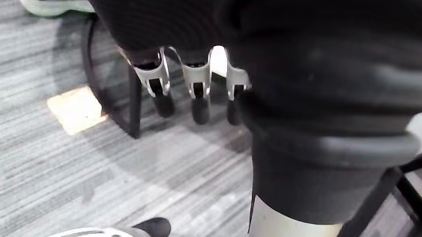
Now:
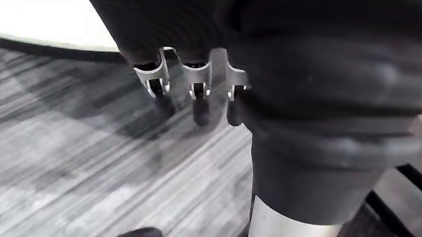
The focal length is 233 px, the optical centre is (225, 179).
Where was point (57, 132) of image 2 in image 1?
[185, 157]
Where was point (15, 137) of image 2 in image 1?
[157, 160]
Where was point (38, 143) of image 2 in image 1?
[172, 165]
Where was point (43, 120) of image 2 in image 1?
[175, 147]
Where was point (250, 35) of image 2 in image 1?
on the gripper
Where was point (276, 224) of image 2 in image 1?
on the gripper
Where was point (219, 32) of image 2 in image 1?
on the gripper
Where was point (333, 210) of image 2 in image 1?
on the gripper
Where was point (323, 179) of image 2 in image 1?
on the gripper
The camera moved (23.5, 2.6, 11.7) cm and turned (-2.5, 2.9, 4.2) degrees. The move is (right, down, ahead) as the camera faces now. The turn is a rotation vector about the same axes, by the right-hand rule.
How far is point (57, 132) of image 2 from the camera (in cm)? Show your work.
Same point in image 1: (185, 157)
Lens distortion: small
Without the rotation = (185, 157) rotated by (2.5, -2.9, -4.2) degrees = (171, 150)
Parallax in x = 171 - 57 = 114 px
Pixels from centre = 171 - 225 = -54 px
Depth = (focal length * move right - pixels from centre * move ahead) / parallax = (233 * 23.5 - (-54) * 11.7) / 114 = (5475.5 - (-631.8)) / 114 = 6107.3 / 114 = 53.6 cm
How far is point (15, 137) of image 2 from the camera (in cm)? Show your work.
Same point in image 1: (157, 160)
Lens distortion: small
Without the rotation = (157, 160) rotated by (2.5, -2.9, -4.2) degrees = (142, 155)
Parallax in x = 142 - 15 = 127 px
Pixels from centre = 142 - 225 = -83 px
Depth = (focal length * move right - pixels from centre * move ahead) / parallax = (233 * 23.5 - (-83) * 11.7) / 127 = (5475.5 - (-971.1)) / 127 = 6446.6 / 127 = 50.8 cm
